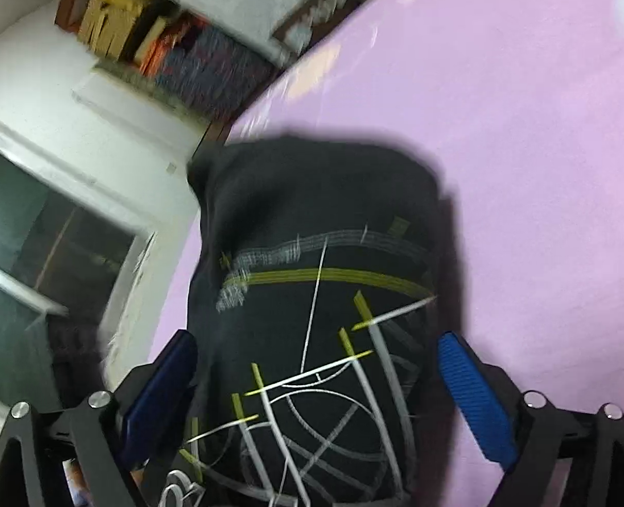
- which of the point at (337, 43) and the point at (144, 161) does the camera see from farther away
- As for the point at (337, 43) and the point at (144, 161), the farther away is the point at (144, 161).
- which is nearer, the point at (554, 444) or the point at (149, 312)
- Of the point at (554, 444) and the point at (149, 312), the shallower in depth is the point at (554, 444).
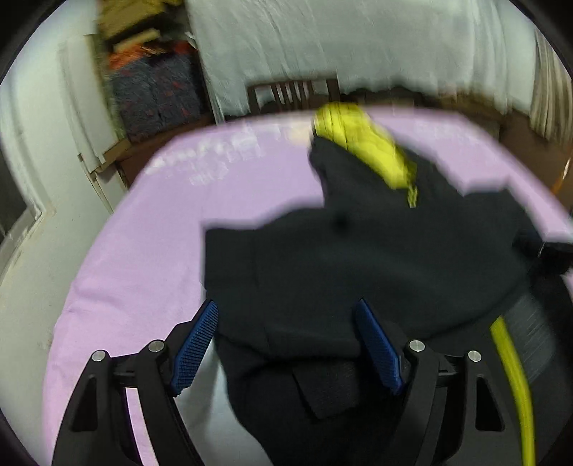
- which of the point at (98, 254) and the point at (324, 239) does the camera see from farther away
- As for the point at (98, 254) and the point at (324, 239), the farther away is the point at (98, 254).
- which is nearer, the point at (281, 203) or the point at (118, 176)
- Of the point at (281, 203) and the point at (118, 176), the shallower in depth is the point at (281, 203).
